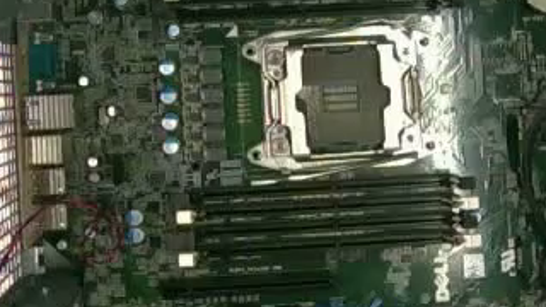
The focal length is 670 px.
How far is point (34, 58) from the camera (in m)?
0.35
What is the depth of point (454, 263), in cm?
36.2
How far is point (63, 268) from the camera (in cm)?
35.5
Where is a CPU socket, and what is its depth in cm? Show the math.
Location: (342, 89)
Endpoints: (263, 102), (418, 92)
Span in pixels = sqrt((418 - 263)^2 + (102 - 92)^2) = 155 px
Physical span: about 8.3 cm
Depth = focal length * physical span / span in pixels = 670 * 8.3 / 155 = 35.9 cm
